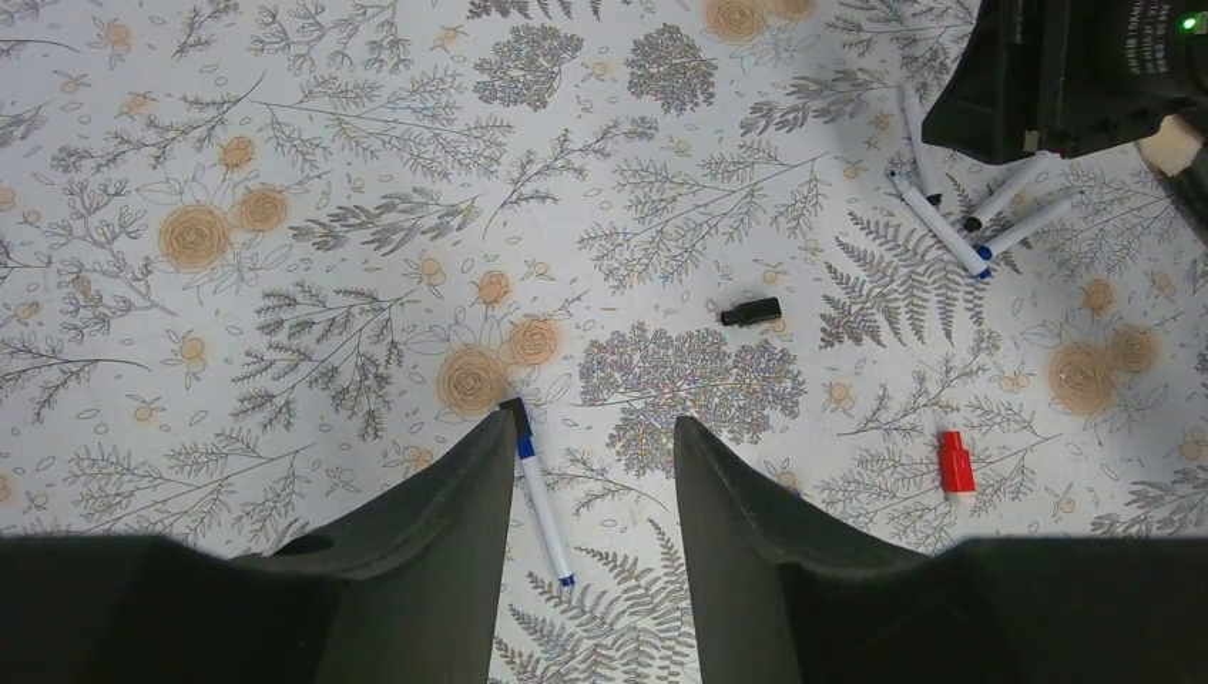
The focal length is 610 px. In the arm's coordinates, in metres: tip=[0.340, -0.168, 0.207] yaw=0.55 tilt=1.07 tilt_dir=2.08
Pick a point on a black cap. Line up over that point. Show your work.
Black cap: pixel (750, 311)
Spot straight below the gripper: (575, 450)
Error right in the picture ≈ 0.099 m
Error up in the picture ≈ 0.079 m
Picture right, in the arm's axes = (cos(yaw), sin(yaw)) = (cos(0.55), sin(0.55)) = (0.853, 0.523)
Picture up, in the arm's axes = (-sin(yaw), cos(yaw)) = (-0.523, 0.853)
Move = error right × picture right + error up × picture up = 0.099 × (0.853, 0.523) + 0.079 × (-0.523, 0.853) = (0.043, 0.119) m
Target = tip + move = (0.340, -0.168) + (0.043, 0.119) = (0.383, -0.049) m
Length of the move = √(0.043² + 0.119²) = 0.127 m
Lined up to begin with (within 0.02 m)? 0.127 ≥ 0.02, so no
